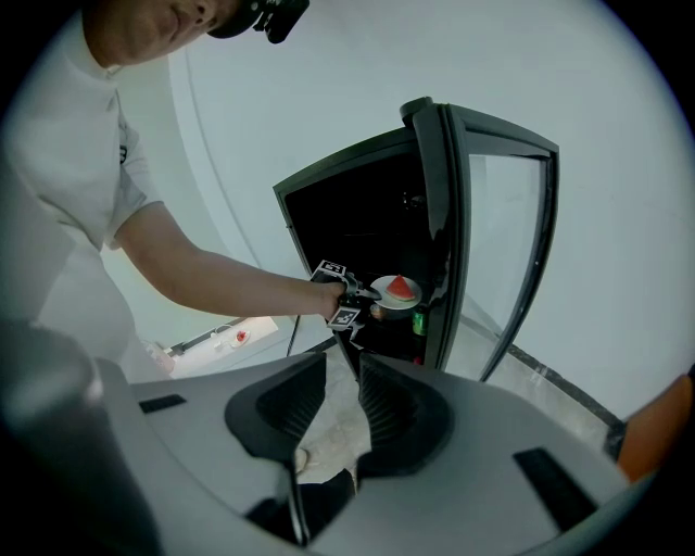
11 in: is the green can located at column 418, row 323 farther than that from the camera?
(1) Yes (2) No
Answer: (1) Yes
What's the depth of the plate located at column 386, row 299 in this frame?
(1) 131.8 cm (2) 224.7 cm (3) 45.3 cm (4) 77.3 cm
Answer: (3) 45.3 cm
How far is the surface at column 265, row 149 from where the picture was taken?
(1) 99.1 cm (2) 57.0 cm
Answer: (2) 57.0 cm
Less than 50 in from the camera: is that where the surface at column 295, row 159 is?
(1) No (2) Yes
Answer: (2) Yes
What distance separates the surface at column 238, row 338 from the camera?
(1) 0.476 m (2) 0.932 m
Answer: (2) 0.932 m
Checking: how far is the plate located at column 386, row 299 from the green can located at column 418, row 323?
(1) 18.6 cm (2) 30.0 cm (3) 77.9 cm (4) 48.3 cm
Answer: (1) 18.6 cm
